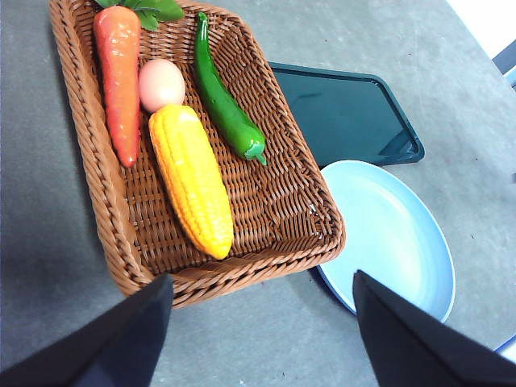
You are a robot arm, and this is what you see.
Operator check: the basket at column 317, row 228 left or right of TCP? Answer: right
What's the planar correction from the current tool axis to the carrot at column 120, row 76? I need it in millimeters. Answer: 123 to the left / 55 up
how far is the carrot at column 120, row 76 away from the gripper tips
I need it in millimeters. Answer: 260
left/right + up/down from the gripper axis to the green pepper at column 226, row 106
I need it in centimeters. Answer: 3.9 to the left / 2.5 up
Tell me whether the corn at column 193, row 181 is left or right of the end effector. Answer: left
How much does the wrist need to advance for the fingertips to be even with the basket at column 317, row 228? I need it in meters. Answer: 0.196
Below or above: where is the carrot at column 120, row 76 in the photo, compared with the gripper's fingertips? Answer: above
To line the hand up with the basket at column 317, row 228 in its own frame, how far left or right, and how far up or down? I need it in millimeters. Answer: 47 to the right / 75 down
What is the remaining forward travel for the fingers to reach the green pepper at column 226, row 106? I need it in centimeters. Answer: 27.2
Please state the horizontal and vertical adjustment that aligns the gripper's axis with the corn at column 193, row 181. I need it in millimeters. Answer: 56 to the left / 20 down
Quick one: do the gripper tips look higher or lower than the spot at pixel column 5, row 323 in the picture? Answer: higher
